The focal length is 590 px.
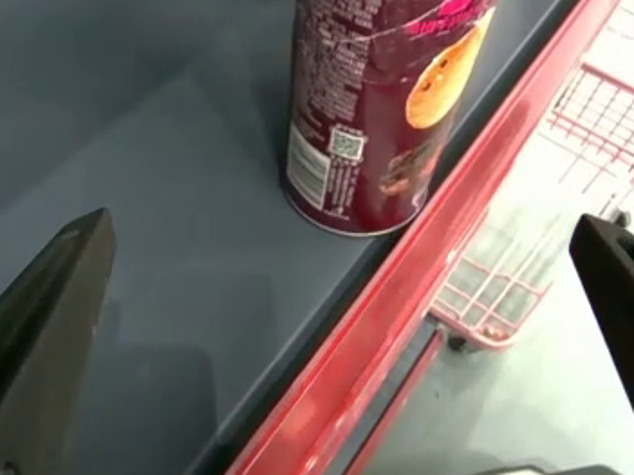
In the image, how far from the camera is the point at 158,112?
0.933ft

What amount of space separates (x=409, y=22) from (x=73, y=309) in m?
0.132

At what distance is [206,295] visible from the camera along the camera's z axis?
0.763 feet

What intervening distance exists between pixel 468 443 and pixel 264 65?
1.050 metres

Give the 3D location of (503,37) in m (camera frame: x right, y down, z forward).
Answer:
(0.100, -0.108, 0.325)

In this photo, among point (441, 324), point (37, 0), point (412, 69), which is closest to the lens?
point (412, 69)

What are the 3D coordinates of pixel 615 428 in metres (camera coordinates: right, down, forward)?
(0.621, 0.400, 1.226)

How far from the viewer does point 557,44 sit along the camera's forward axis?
34.2 centimetres

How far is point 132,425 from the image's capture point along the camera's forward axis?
0.203 metres

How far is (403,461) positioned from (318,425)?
3.209 feet

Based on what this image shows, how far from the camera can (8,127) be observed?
0.898 ft

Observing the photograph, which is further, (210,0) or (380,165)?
(210,0)

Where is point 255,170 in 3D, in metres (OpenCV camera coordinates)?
(-0.028, -0.030, 0.270)

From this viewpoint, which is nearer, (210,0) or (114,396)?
(114,396)

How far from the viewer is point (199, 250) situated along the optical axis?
24.4 centimetres

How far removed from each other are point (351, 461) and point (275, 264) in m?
0.896

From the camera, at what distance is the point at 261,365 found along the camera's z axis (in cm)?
21.8

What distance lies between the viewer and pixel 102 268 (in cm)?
11.5

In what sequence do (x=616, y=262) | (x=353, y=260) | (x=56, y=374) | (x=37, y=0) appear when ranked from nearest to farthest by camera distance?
(x=56, y=374) → (x=616, y=262) → (x=353, y=260) → (x=37, y=0)

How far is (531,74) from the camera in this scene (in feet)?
1.062

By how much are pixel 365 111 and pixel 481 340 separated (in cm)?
103.1

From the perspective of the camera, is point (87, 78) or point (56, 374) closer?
point (56, 374)

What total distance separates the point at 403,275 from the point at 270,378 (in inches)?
3.03
